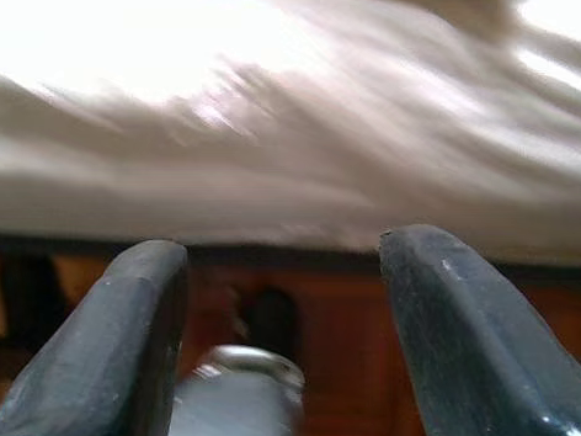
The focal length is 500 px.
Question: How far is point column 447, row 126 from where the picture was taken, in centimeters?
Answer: 22.5 cm

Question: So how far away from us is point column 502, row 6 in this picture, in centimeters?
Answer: 20.0 cm

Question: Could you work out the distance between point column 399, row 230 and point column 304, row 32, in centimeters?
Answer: 13.4 cm

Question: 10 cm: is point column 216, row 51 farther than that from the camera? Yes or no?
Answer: yes

